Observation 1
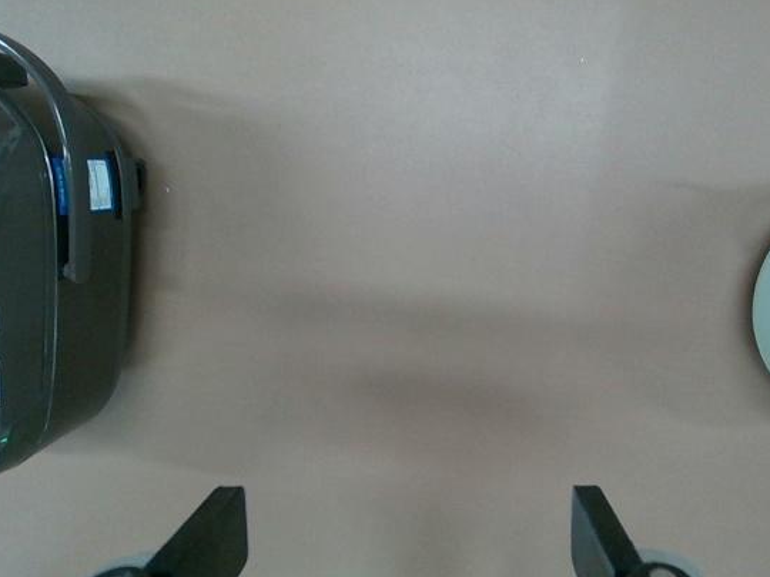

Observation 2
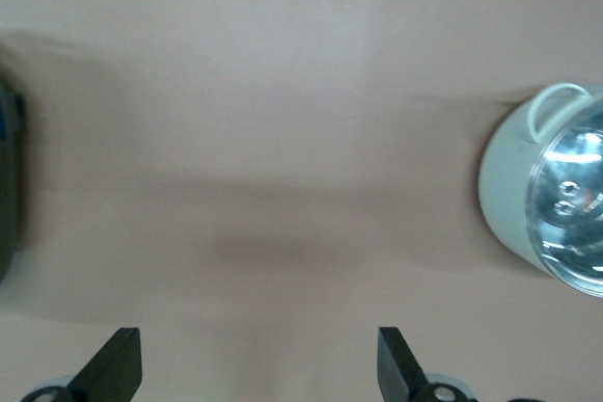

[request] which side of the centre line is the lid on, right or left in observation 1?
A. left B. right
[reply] A. left
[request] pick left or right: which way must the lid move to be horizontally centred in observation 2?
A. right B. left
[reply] B. left
